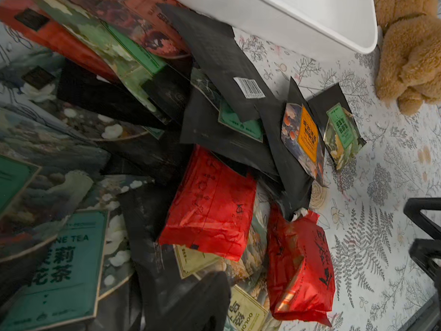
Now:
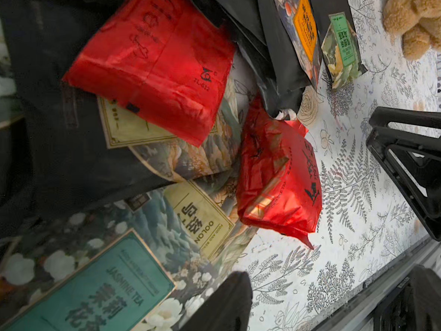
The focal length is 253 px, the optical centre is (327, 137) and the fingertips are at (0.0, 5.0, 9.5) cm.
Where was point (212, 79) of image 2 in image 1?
[244, 209]
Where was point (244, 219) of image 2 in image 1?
[274, 314]
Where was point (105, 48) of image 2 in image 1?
[179, 216]
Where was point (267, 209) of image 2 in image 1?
[291, 302]
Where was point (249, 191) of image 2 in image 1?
[277, 286]
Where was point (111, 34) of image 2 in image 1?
[181, 205]
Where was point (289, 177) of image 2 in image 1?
[306, 272]
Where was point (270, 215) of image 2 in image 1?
[294, 305]
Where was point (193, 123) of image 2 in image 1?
[233, 245]
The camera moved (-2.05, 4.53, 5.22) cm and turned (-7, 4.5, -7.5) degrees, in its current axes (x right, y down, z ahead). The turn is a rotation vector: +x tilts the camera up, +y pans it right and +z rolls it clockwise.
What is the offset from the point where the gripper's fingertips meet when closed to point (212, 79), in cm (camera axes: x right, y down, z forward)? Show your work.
In image 1: (244, 209)
Lens distortion: small, but non-square pixels can throw off triangulation
Estimated depth ≈ 13.0 cm
Right of the camera ≈ -5.9 cm
Down from the camera ≈ -2.8 cm
Offset = (right, down, depth) − fingertips = (-5.9, -2.8, 13.0) − (0.0, 5.0, 9.5) = (-5.9, -7.8, 3.5) cm
Is that point where the fingertips would close? no
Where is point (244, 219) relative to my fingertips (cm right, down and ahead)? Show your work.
In image 1: (274, 314)
Lens distortion: small, but non-square pixels can throw off triangulation
Estimated depth ≈ 13.8 cm
Right of the camera ≈ -4.5 cm
Down from the camera ≈ 4.2 cm
Offset = (right, down, depth) − fingertips = (-4.5, 4.2, 13.8) − (0.0, 5.0, 9.5) = (-4.5, -0.8, 4.3) cm
Is that point where the fingertips would close? no
